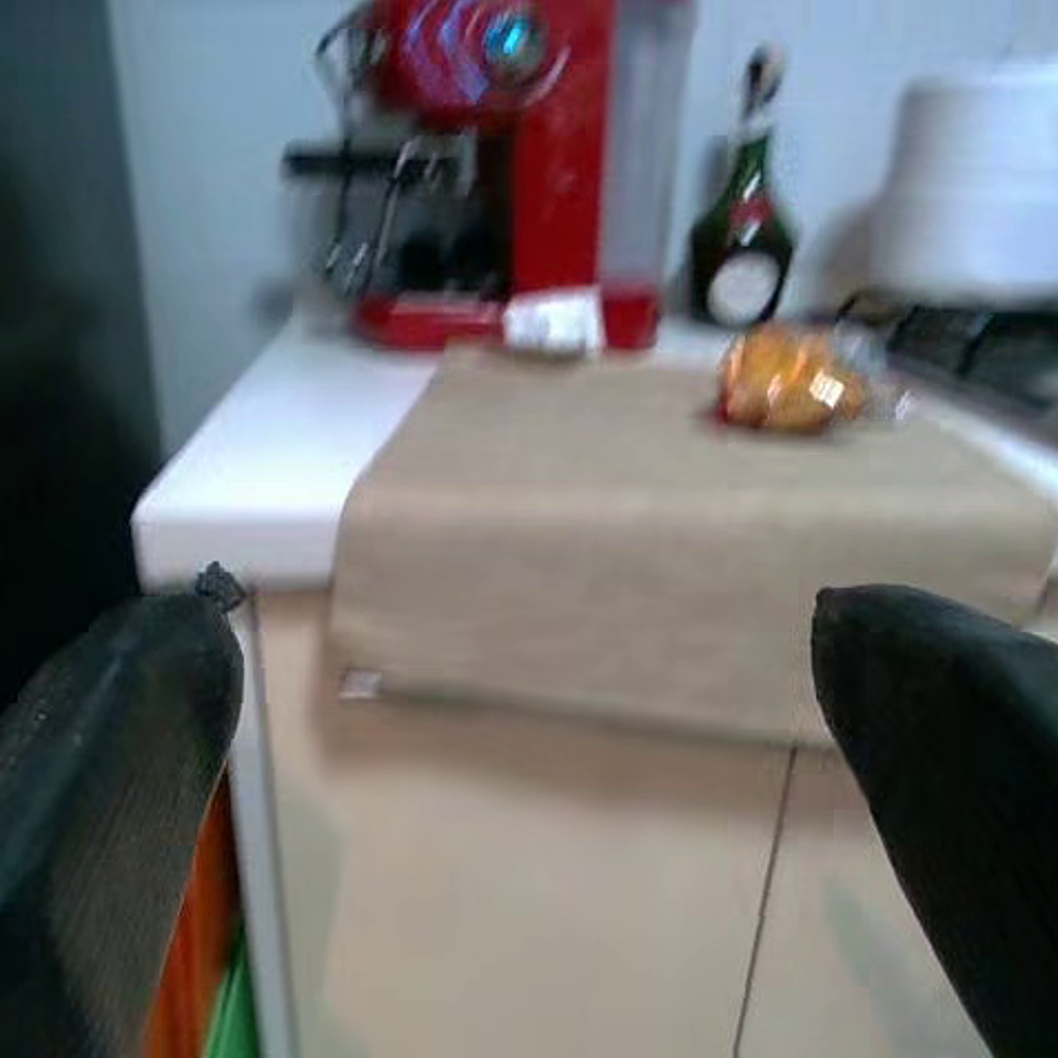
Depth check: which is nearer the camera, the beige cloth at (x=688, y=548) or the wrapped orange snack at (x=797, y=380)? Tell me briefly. The beige cloth, it seems.
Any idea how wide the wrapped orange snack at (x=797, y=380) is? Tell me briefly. 3.2 in, roughly.
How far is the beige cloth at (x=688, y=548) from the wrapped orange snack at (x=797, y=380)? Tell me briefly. Just about 5.5 in.
